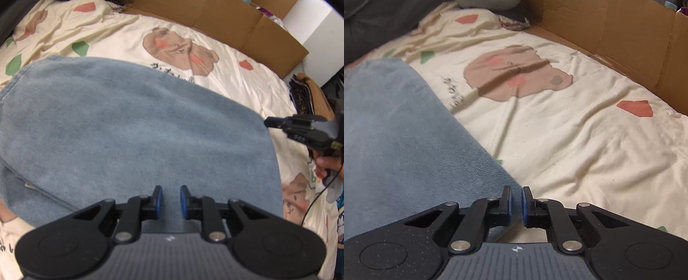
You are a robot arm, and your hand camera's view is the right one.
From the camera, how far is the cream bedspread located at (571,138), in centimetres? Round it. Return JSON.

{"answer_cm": 24}

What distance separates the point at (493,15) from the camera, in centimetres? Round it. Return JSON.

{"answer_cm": 55}

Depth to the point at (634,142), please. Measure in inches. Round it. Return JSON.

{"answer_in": 9}

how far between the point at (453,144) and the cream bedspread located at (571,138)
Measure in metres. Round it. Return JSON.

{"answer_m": 0.14}

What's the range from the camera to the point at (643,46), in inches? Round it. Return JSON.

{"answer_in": 13}

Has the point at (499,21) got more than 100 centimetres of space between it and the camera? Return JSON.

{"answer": false}

